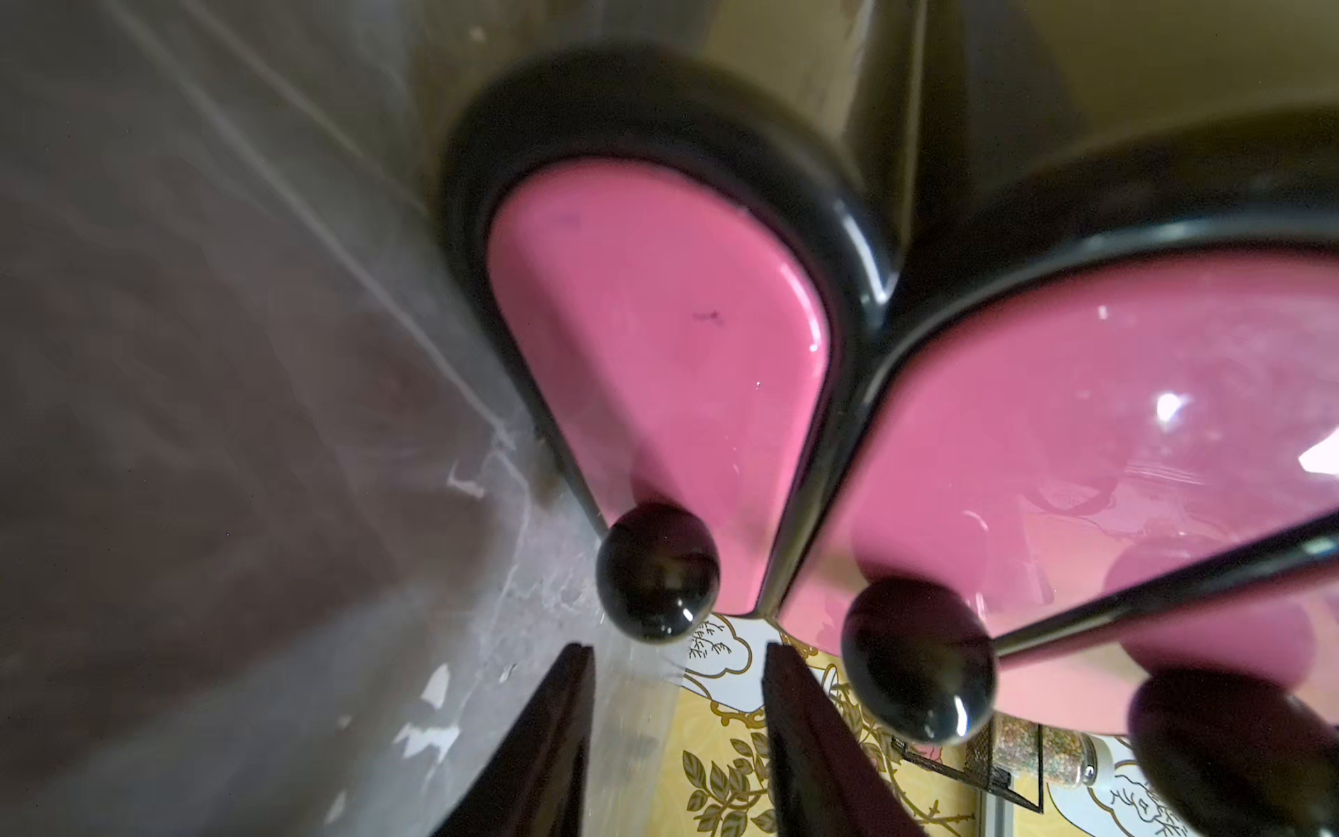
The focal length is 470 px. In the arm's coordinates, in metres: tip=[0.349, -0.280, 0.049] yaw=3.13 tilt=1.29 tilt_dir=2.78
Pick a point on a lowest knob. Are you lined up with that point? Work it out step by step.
Lowest knob: at (655, 571)
Going straight down, the gripper lands at: (489, 605)
Offset right in the picture ≈ 0.016 m
Offset up in the picture ≈ 0.004 m
Picture right, in the arm's axes = (cos(yaw), sin(yaw)) = (cos(3.13), sin(3.13)) = (-1.000, 0.012)
Picture up, in the arm's axes = (-sin(yaw), cos(yaw)) = (-0.012, -1.000)
Move = offset right · picture right + offset up · picture up = 0.016 · (-1.000, 0.012) + 0.004 · (-0.012, -1.000) = (-0.016, -0.004) m
New position = tip + move = (0.349, -0.280) + (-0.016, -0.004) = (0.333, -0.284) m
Distance to move = √((-0.016)² + (-0.004)²) = 0.016 m
Lined up (within 0.02 m)? 0.016 < 0.02, so yes
